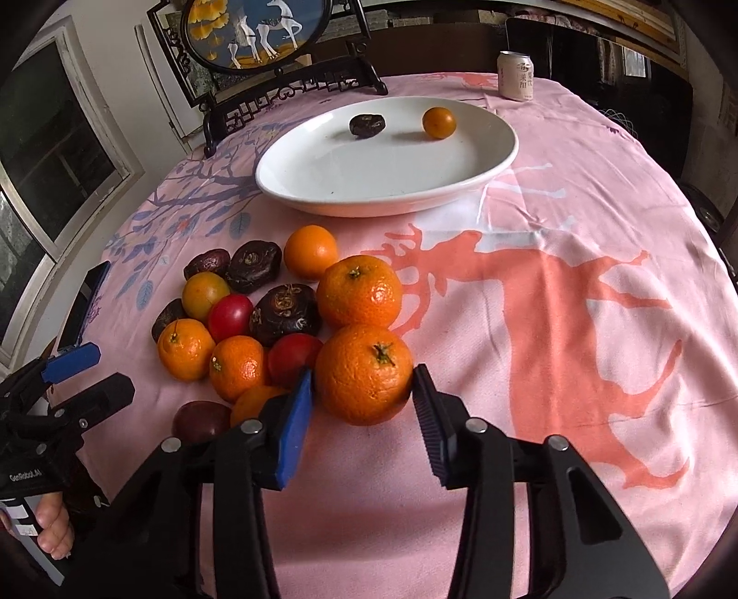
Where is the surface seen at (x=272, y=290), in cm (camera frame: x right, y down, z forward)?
(-5.6, -0.7, 16.6)

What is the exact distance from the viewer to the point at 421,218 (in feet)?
0.660

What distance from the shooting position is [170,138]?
1.037 meters

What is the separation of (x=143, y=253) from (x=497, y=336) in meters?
0.407

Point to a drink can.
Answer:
[516, 75]

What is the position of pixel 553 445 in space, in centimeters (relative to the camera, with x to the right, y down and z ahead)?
(5.6, 4.3, 6.2)

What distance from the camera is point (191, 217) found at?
0.994ft

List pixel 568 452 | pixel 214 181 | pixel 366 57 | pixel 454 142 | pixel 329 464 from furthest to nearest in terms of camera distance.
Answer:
pixel 366 57, pixel 214 181, pixel 454 142, pixel 329 464, pixel 568 452

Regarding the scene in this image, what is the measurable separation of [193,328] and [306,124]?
0.284 metres

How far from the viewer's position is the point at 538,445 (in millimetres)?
70

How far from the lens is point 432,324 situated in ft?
0.497

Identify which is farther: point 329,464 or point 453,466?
point 329,464

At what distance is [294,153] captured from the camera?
288 mm

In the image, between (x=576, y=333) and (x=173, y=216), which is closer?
(x=576, y=333)

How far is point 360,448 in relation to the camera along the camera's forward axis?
0.121m

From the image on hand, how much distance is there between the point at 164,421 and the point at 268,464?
5.46 inches

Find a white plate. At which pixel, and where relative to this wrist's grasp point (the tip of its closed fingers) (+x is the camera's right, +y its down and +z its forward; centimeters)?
[322, 184], offset (-4.2, -14.7, 12.0)

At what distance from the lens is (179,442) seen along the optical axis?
64mm

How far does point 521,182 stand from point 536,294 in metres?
0.122
